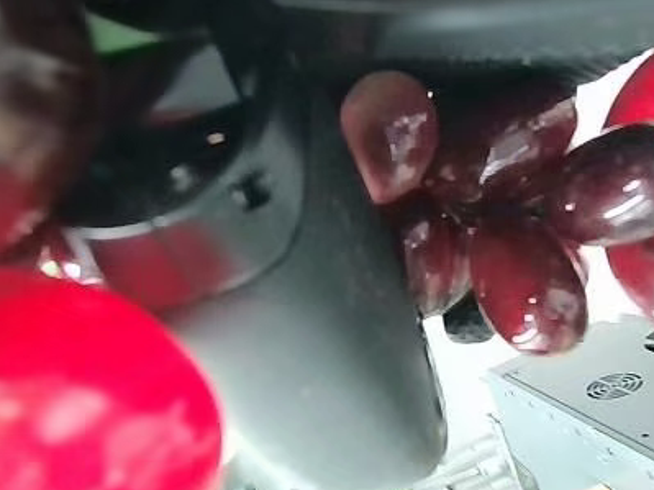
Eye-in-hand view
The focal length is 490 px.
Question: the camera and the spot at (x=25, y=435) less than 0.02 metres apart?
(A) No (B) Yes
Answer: A

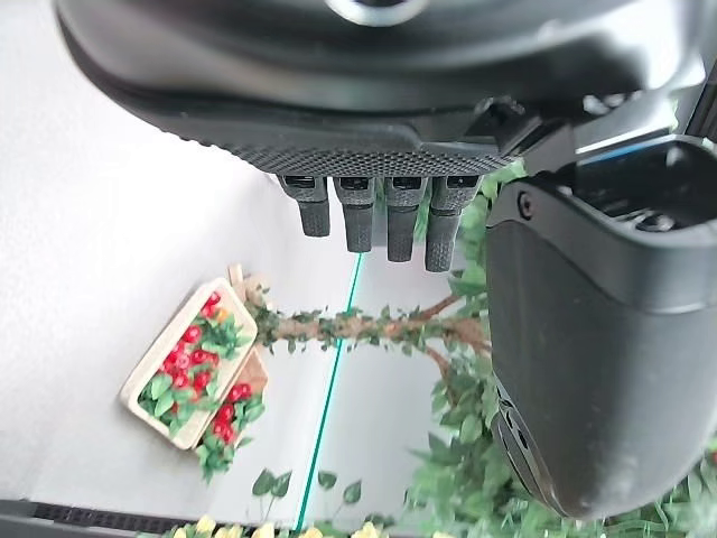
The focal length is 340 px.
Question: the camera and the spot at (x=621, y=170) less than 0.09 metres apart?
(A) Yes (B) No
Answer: A

